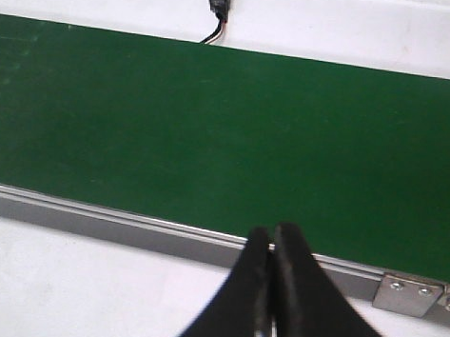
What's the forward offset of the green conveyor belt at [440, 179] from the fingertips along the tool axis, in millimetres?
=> The green conveyor belt at [440, 179]: 169 mm.
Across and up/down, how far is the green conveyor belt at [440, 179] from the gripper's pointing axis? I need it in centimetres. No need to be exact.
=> Go 10 cm right and 6 cm down.
